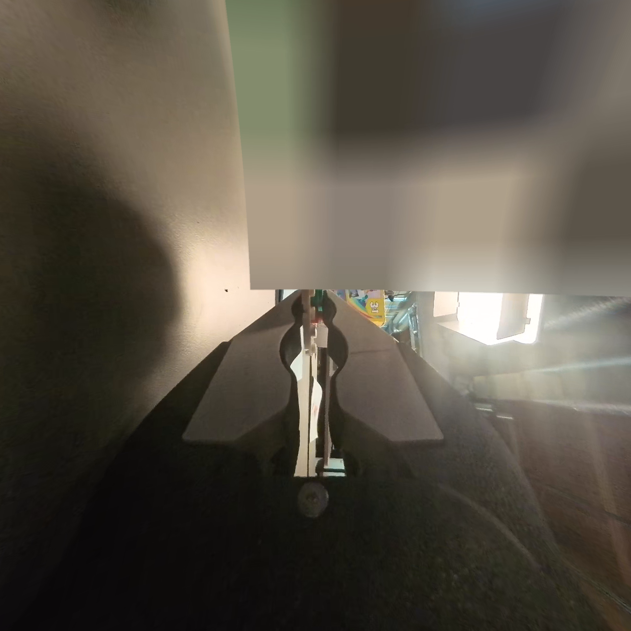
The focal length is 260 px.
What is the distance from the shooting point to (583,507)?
8.462ft

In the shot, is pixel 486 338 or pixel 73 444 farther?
pixel 486 338

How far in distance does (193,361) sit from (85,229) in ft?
0.206

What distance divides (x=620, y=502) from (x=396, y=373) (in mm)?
3668

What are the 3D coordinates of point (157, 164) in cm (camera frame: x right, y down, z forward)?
(-5.4, -5.2, 9.1)

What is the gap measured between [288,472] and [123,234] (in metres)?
0.318

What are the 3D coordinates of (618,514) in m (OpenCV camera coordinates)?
(2.567, 1.685, 2.242)

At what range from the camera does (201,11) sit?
0.120 m

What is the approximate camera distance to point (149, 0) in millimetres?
87

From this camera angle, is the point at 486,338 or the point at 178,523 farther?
the point at 486,338

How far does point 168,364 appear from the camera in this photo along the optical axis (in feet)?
0.317

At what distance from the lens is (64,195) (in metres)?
0.060

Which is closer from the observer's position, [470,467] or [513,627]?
[513,627]

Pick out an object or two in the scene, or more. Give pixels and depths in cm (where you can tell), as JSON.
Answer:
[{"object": "colourful box", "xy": [366, 306]}, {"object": "bright lamp", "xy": [491, 318], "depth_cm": 58.4}]

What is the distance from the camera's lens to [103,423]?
70 millimetres

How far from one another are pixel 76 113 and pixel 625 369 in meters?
3.033

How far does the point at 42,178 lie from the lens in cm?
5.6

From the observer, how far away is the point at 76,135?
63mm
